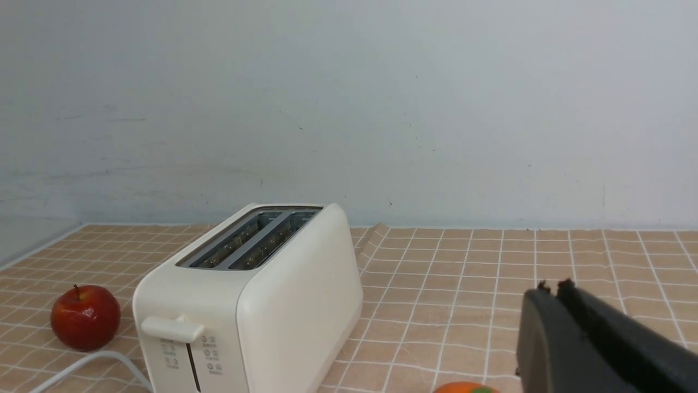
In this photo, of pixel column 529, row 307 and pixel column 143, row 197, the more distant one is pixel column 143, row 197.
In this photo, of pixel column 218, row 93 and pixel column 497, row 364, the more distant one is pixel column 218, row 93.
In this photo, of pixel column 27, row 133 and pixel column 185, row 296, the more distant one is pixel column 27, row 133.
